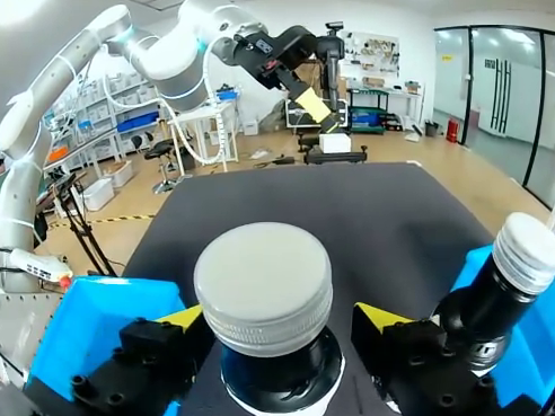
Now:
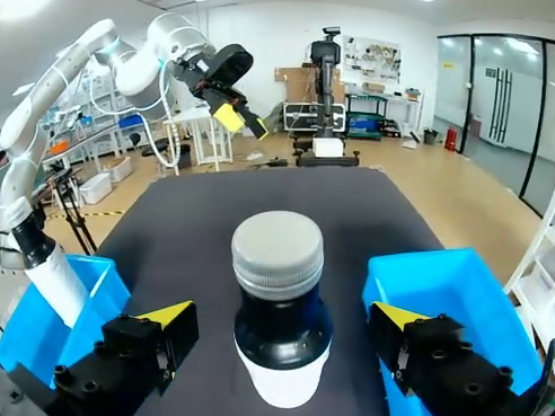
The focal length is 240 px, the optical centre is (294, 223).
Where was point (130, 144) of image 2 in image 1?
[130, 148]
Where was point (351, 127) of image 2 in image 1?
[353, 122]
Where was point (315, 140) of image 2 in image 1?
[321, 136]
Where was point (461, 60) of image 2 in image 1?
[460, 52]
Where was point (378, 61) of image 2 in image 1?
[377, 55]
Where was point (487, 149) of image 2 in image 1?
[488, 139]
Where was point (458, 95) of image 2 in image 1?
[458, 86]
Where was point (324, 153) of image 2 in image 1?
[332, 149]
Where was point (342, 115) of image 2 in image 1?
[344, 110]
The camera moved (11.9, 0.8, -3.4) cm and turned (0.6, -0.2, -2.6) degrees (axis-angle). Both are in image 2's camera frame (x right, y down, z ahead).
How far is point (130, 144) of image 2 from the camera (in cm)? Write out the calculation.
Match in image 1: (130, 148)
Lens distortion: too large to triangulate
Depth by eye ≈ 335.6 cm
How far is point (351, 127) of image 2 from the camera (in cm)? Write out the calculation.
Match in image 1: (353, 122)
Lens distortion: too large to triangulate
Depth by eye ≈ 350.9 cm
